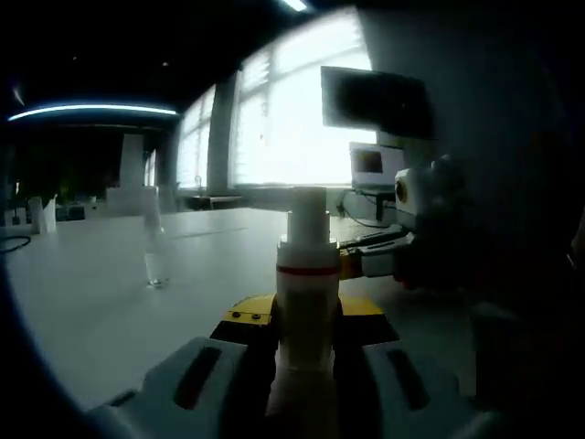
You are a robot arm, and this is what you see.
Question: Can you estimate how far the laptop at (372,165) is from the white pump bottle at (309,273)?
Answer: 0.97 m

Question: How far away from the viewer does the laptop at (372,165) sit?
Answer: 0.94 m

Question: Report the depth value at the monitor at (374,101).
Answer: 0.87 m

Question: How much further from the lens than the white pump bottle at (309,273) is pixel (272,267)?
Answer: 0.19 m

